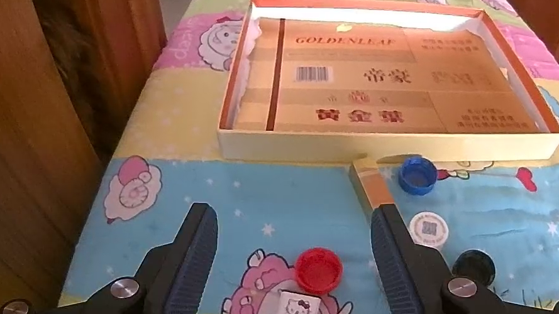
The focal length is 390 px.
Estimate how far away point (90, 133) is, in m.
0.31
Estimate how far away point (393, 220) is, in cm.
10.8
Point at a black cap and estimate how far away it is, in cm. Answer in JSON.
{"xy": [475, 266], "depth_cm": 23.1}
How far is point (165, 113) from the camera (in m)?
0.35
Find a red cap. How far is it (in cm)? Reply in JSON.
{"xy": [318, 270], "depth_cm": 23.9}
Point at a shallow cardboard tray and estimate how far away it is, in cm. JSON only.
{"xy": [386, 147], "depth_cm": 29.8}
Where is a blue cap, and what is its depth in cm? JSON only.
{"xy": [417, 175], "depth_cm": 29.8}
